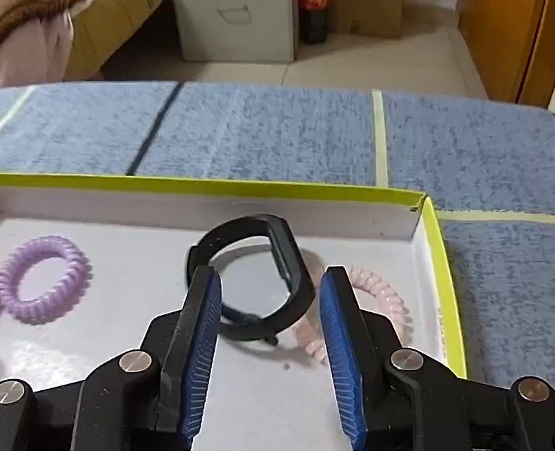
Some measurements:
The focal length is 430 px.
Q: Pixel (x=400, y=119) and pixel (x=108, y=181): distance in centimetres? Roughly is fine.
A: approx. 19cm
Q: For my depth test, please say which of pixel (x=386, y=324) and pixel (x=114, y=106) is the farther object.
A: pixel (x=114, y=106)
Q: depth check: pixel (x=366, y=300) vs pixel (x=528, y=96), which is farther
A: pixel (x=528, y=96)
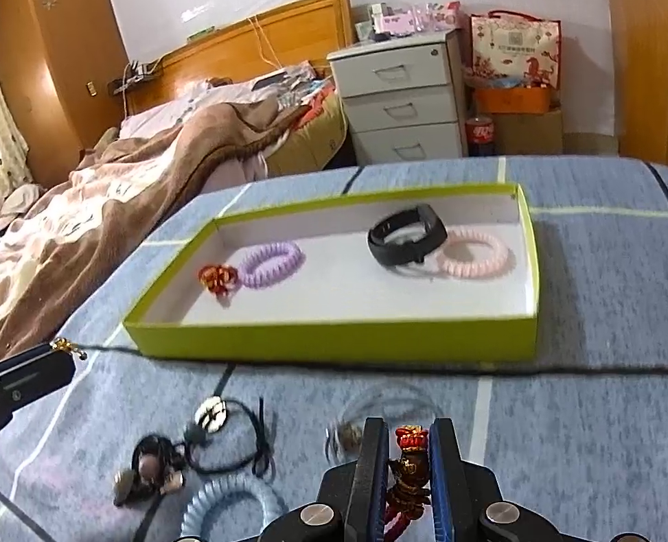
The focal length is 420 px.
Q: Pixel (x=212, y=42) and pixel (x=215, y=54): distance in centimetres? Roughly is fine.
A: approx. 7cm
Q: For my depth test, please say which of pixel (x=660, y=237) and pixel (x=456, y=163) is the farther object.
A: pixel (x=456, y=163)
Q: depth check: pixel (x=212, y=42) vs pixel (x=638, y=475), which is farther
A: pixel (x=212, y=42)
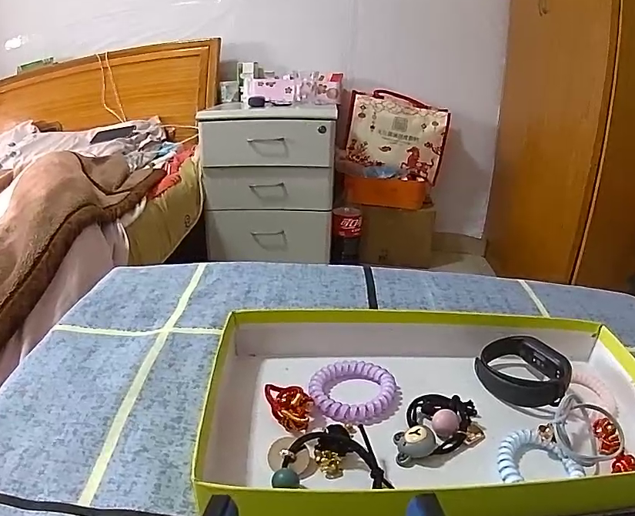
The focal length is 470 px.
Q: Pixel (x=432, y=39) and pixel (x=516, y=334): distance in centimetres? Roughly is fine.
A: approx. 160cm
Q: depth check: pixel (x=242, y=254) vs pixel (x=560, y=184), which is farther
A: pixel (x=242, y=254)
